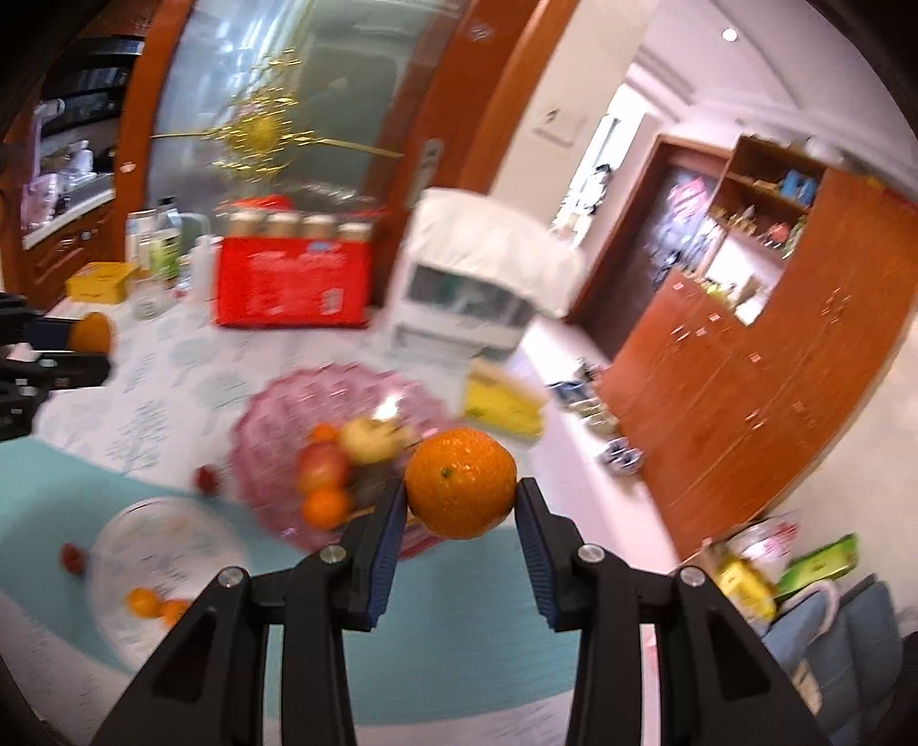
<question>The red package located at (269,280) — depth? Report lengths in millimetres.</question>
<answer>502 mm.</answer>
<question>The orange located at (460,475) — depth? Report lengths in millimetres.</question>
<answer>109 mm.</answer>
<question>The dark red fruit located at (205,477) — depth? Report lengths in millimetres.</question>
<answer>298 mm.</answer>
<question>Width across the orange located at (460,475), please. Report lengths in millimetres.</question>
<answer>37 mm.</answer>
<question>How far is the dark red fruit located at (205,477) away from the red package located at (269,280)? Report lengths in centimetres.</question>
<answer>34.9 cm.</answer>
